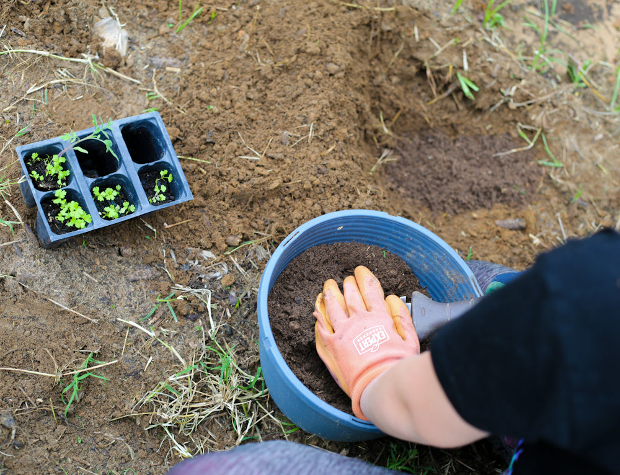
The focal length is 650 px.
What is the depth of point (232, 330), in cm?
87.5
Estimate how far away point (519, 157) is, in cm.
109.1
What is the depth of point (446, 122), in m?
1.099
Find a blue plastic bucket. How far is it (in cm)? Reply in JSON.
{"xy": [365, 232], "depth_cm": 87.7}
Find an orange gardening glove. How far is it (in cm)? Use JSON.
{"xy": [361, 332], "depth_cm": 75.8}
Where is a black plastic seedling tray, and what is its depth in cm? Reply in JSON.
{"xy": [106, 173], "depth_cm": 88.8}
